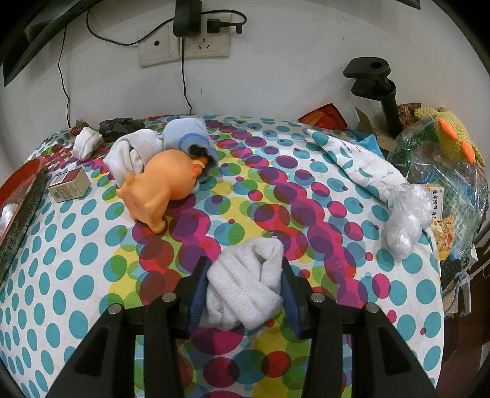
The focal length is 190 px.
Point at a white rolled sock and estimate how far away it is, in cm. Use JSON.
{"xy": [248, 288], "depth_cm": 9.0}
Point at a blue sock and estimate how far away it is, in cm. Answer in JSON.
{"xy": [191, 138], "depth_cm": 15.8}
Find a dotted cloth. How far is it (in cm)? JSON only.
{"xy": [322, 171], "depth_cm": 21.1}
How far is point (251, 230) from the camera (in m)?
0.15
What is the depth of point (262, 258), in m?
0.10
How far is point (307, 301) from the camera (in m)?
0.07
